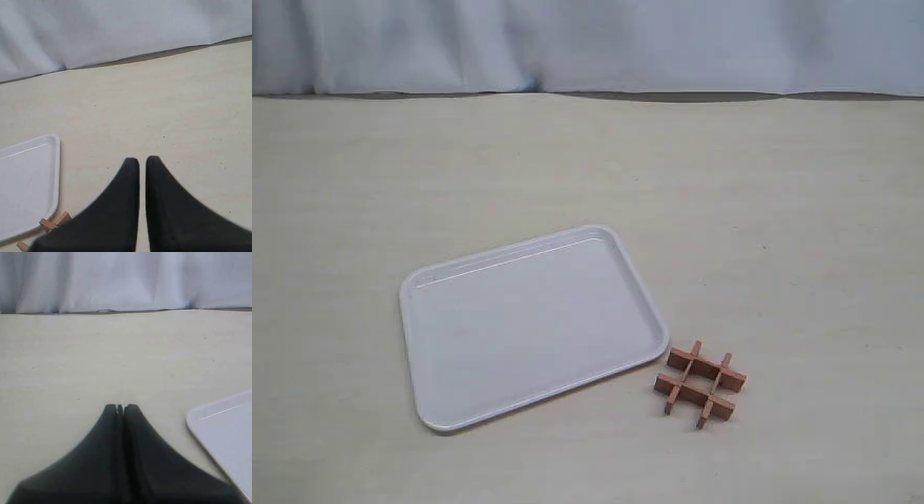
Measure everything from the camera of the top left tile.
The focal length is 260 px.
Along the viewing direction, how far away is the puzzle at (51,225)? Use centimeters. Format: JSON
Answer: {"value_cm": 32.0}
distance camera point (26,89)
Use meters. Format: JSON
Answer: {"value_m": 0.711}
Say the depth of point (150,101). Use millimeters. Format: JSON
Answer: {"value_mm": 515}
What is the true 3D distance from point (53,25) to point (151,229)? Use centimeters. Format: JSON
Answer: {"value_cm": 68.2}
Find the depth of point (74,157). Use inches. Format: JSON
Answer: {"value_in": 17.0}
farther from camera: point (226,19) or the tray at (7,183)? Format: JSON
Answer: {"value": "point (226,19)"}
